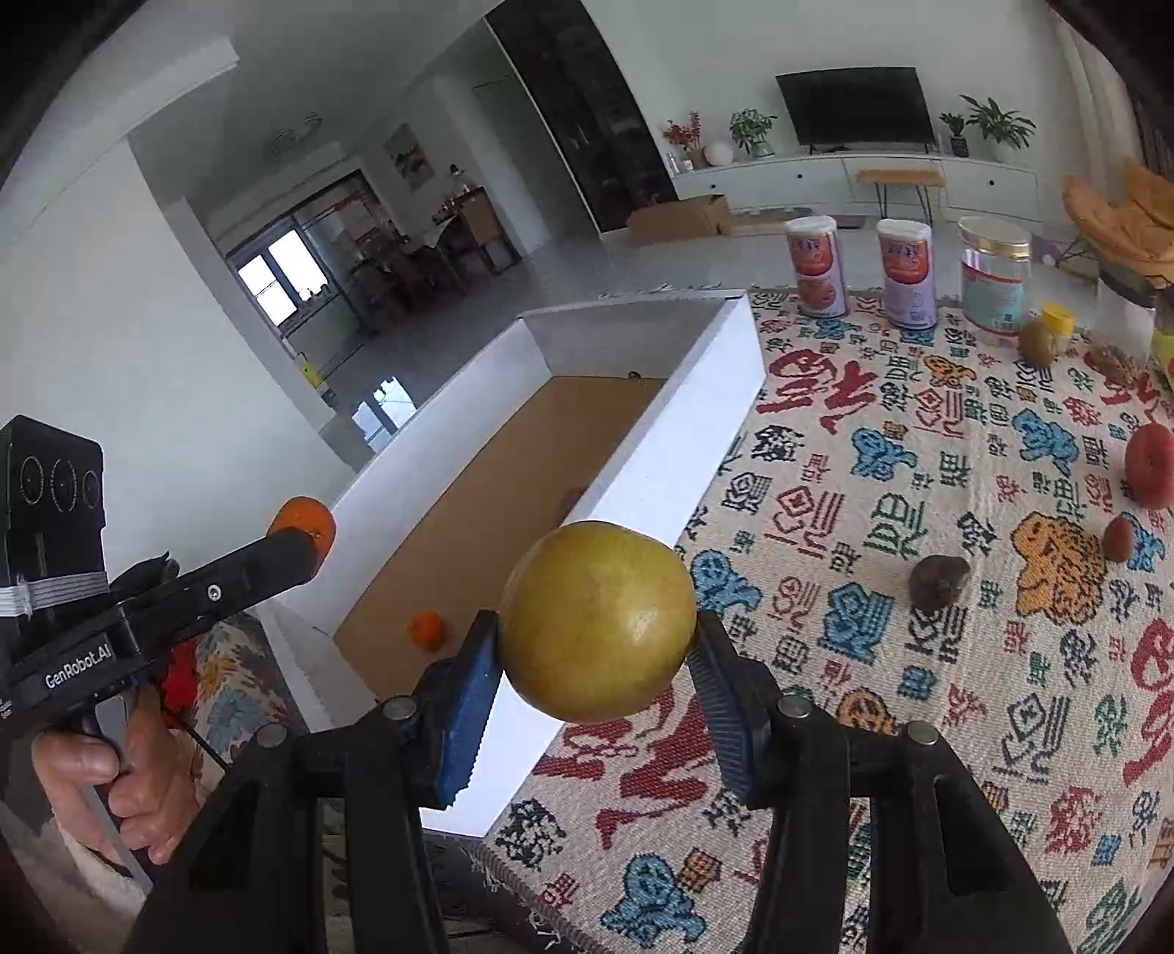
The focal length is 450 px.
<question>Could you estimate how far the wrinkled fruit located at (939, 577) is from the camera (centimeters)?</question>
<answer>20.8 centimeters</answer>
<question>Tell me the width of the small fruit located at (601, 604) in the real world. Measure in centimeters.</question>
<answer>4.9 centimeters</answer>
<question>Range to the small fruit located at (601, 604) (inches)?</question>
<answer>4.2 inches</answer>
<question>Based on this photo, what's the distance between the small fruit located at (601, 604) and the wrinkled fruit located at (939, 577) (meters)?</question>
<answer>0.228 meters</answer>
